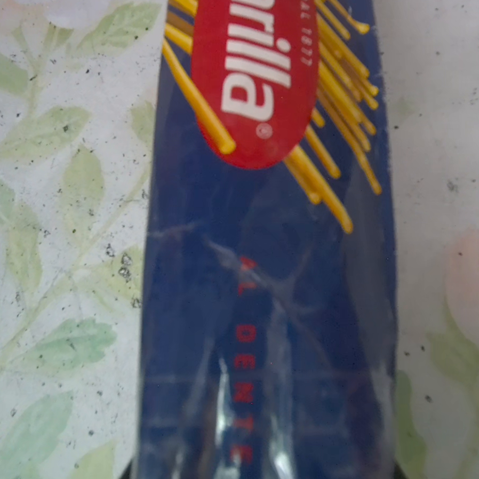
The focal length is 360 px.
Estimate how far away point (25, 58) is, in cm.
21.7
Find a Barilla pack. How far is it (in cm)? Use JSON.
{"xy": [269, 337], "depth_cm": 5.9}
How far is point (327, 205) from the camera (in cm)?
7.3
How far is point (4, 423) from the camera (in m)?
0.166
